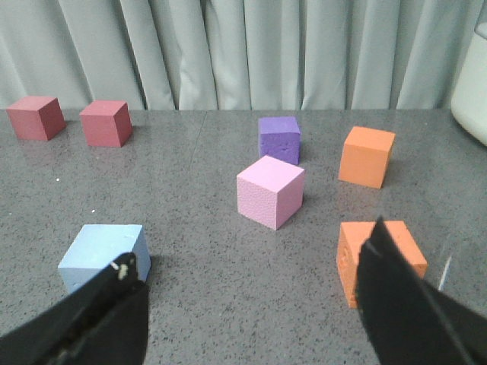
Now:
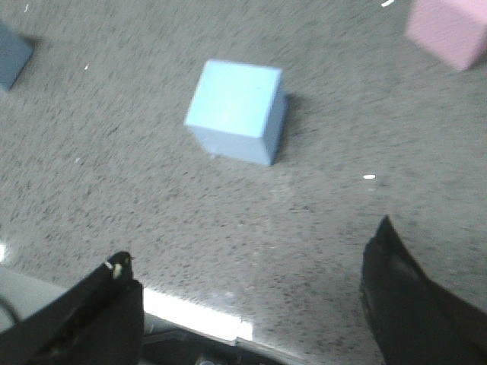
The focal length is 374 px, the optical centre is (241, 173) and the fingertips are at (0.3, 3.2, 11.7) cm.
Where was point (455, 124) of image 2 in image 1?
[276, 261]
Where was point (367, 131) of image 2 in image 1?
[214, 274]
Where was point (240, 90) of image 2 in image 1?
[109, 240]
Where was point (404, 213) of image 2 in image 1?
[245, 327]
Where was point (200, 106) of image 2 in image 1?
[73, 254]
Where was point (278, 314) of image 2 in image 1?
out of view
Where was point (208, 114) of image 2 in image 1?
[78, 258]
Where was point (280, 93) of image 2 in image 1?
[143, 242]
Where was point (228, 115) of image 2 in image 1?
[95, 256]
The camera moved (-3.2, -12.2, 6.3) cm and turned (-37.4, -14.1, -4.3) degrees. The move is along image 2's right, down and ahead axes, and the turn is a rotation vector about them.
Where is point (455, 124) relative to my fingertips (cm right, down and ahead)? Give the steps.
Match in image 1: (276, 261)
Lens distortion: small
Without the rotation = (276, 261) rotated by (37.4, 14.1, 4.3) degrees = (385, 9)
Disparity in y = 9 - 124 = -115 px
Pixels from centre = 9 - 173 = -164 px
Depth = (focal length * move down - pixels from centre * move ahead) / disparity = (374 * (-12.2) - (-164) * 6.3) / (-115) = (-4562.8 - (-1033.2)) / (-115) = -3529.6 / (-115) = 30.7 cm
Right of the camera ~ 17.4 cm
Down from the camera ~ -4.0 cm
From the fingertips = (right, down, depth) - fingertips = (17.4, -4.0, 30.7) - (0.3, 3.2, 11.7) = (17.1, -7.2, 19.0) cm
Would the fingertips close on that exact spot? no
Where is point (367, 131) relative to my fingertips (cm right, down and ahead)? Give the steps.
Match in image 1: (214, 274)
Lens distortion: small
Without the rotation = (214, 274) rotated by (37.4, 14.1, 4.3) degrees = (313, 20)
Disparity in y = 20 - 131 = -111 px
Pixels from centre = 20 - 173 = -153 px
Depth = (focal length * move down - pixels from centre * move ahead) / disparity = (374 * (-12.2) - (-153) * 6.3) / (-111) = (-4562.8 - (-963.9)) / (-111) = -3598.9 / (-111) = 32.4 cm
Right of the camera = (x - centre x) * depth / focal length = (367 - 241) * 32.4 / 374 = 10.9 cm
Down from the camera = (y - centre y) * depth / focal length = (131 - 173) * 32.4 / 374 = -3.6 cm
From the fingertips = (right, down, depth) - fingertips = (10.9, -3.6, 32.4) - (0.3, 3.2, 11.7) = (10.6, -6.8, 20.7) cm
Would the fingertips close on that exact spot? no
